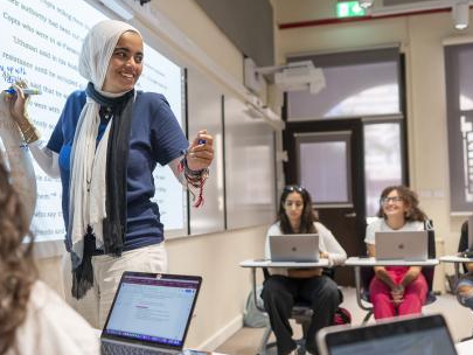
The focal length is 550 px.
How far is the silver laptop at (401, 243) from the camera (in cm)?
347.1
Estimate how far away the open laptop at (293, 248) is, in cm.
349.0
